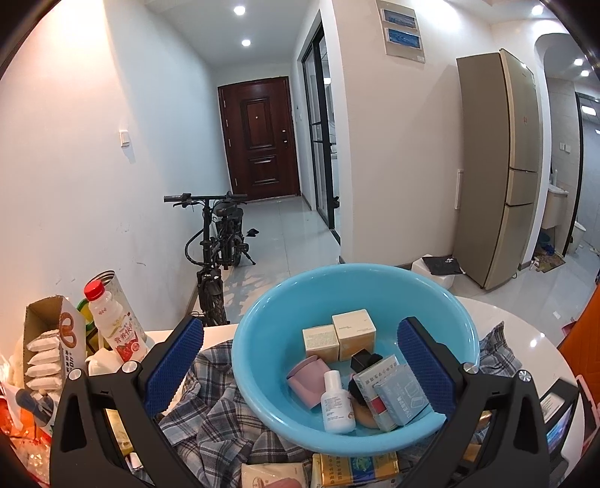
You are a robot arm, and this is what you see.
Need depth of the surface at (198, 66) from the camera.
About 76 in.

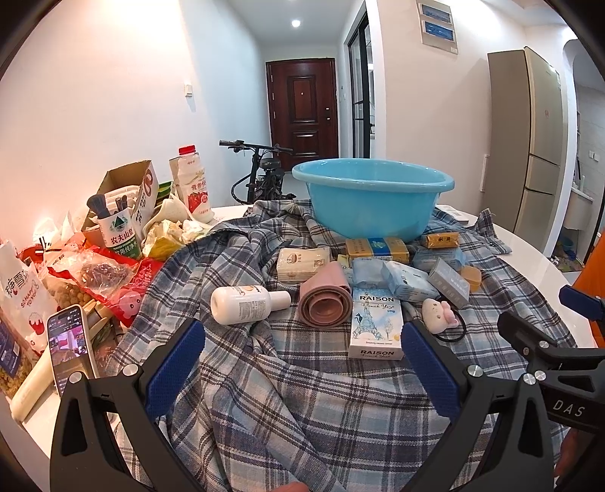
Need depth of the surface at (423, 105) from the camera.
About 48 in.

